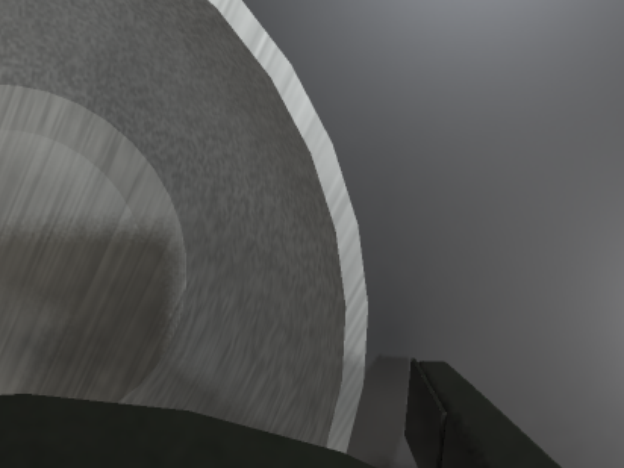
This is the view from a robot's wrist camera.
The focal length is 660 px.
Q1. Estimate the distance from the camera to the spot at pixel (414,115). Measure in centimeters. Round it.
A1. 13 cm.

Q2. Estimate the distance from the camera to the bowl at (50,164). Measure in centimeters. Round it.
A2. 12 cm.

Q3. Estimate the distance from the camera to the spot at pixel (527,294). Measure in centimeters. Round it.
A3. 13 cm.

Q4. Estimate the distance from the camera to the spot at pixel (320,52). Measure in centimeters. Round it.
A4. 12 cm.

